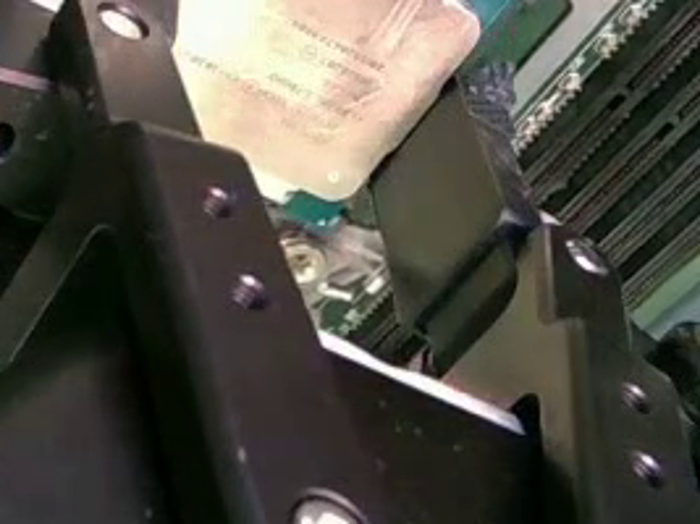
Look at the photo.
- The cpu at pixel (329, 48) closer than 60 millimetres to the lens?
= No
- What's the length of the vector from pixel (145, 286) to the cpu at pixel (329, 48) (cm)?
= 7.4
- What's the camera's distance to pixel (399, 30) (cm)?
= 14.2
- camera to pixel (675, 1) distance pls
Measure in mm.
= 159
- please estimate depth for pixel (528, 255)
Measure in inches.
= 5.0
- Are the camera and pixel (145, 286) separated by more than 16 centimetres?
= No
